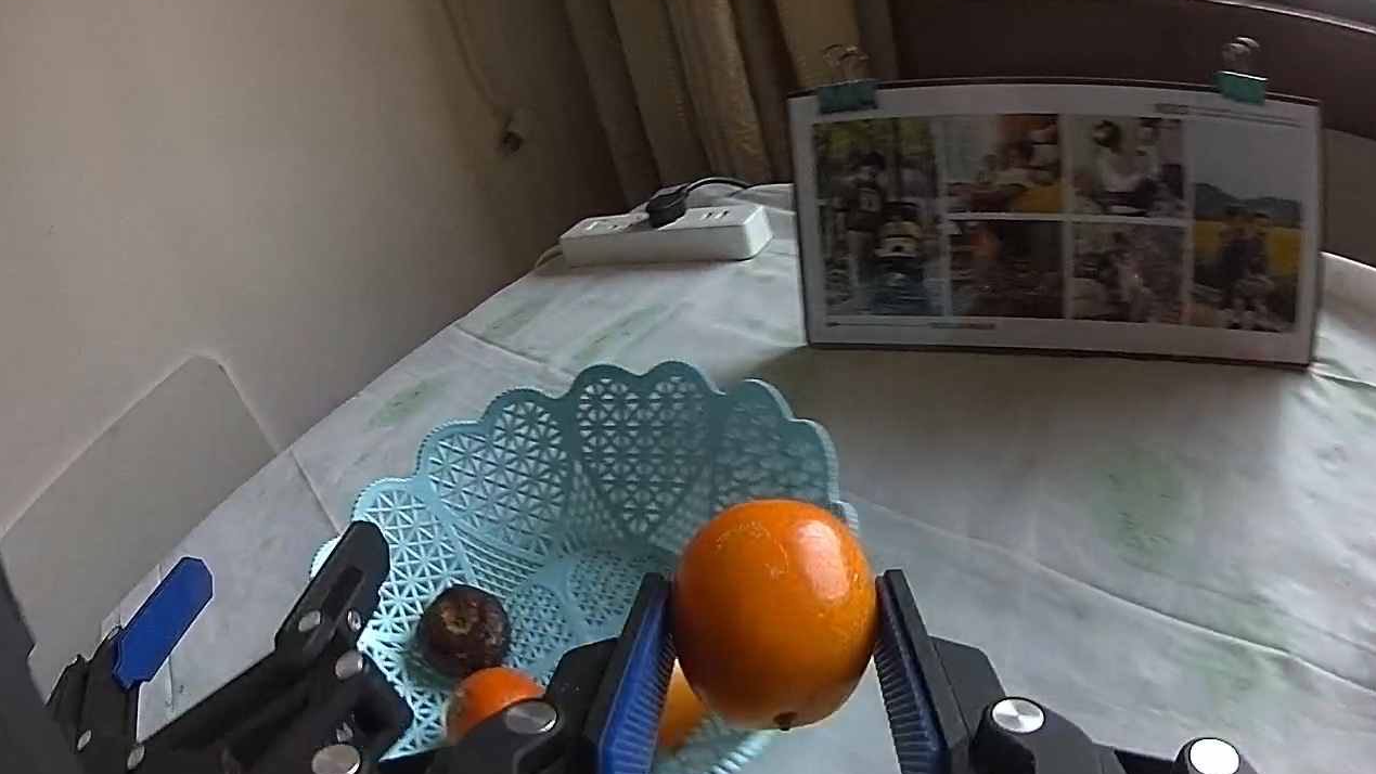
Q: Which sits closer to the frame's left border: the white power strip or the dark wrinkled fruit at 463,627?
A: The dark wrinkled fruit.
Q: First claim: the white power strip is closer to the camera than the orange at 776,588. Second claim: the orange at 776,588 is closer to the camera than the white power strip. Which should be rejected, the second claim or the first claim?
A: The first claim.
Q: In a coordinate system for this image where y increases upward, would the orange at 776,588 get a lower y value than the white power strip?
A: Yes.
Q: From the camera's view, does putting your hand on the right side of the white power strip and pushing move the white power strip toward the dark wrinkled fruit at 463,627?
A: Yes.
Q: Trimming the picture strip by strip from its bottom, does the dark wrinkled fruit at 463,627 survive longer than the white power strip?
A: No.
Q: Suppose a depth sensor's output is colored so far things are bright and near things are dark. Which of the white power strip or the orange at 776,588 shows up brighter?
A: The white power strip.
